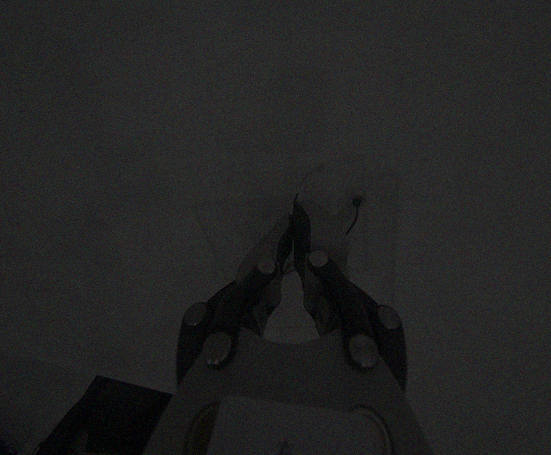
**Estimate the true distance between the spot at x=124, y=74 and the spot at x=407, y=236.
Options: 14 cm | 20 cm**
20 cm

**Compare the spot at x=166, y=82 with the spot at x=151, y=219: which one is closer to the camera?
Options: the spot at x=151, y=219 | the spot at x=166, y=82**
the spot at x=166, y=82

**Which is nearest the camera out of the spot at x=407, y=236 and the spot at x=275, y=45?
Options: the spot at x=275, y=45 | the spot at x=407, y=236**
the spot at x=275, y=45

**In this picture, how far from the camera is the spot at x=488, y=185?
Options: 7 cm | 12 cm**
12 cm

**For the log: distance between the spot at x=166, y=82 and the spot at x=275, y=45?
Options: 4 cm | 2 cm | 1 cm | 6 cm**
6 cm

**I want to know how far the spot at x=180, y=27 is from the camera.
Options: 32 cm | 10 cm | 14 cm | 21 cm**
10 cm

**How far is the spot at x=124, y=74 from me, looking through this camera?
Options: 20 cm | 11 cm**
11 cm

